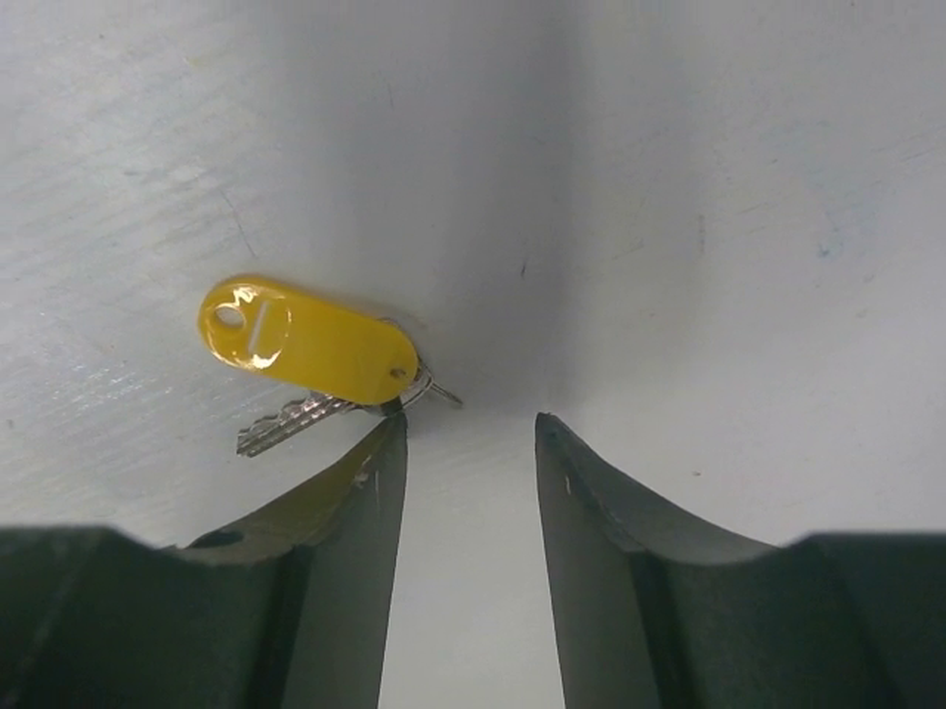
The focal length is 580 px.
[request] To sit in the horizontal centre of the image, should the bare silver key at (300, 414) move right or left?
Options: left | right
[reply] right
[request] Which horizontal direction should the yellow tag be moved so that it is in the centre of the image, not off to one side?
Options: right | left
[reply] right
